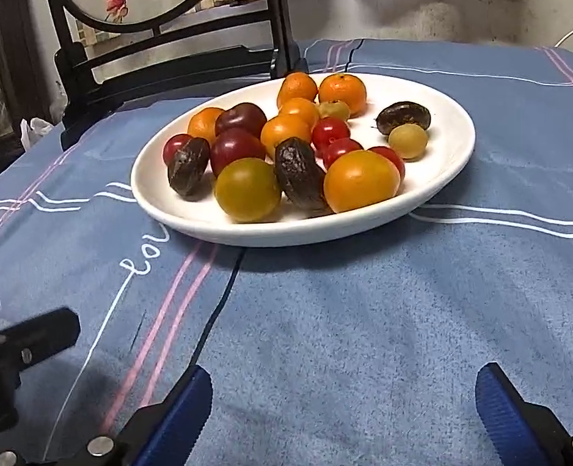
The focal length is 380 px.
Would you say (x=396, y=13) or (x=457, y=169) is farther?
(x=396, y=13)

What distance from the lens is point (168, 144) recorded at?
0.287m

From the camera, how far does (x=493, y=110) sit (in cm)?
32.5

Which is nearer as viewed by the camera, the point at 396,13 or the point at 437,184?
the point at 437,184

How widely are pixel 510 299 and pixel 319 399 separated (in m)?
0.105

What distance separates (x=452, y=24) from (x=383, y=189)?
3.284ft

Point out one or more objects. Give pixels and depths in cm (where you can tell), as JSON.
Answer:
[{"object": "white oval plate", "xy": [456, 144]}, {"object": "blue cloth", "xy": [556, 310], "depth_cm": 14.6}, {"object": "yellow-green fruit", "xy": [248, 191], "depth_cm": 21.2}]

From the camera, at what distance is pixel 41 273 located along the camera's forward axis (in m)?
0.256

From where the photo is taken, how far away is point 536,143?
0.266m

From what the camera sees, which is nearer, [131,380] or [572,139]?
[131,380]

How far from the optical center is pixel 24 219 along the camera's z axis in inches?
13.20

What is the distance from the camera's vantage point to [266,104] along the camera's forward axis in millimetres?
369

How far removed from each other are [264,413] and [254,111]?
0.214 m

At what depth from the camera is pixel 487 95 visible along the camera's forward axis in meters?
0.357

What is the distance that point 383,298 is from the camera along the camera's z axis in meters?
0.177

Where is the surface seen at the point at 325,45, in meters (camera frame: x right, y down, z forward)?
(0.054, -0.304, 0.555)

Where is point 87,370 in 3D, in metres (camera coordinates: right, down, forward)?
(-0.113, 0.072, 0.178)

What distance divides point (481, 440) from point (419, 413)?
0.090ft
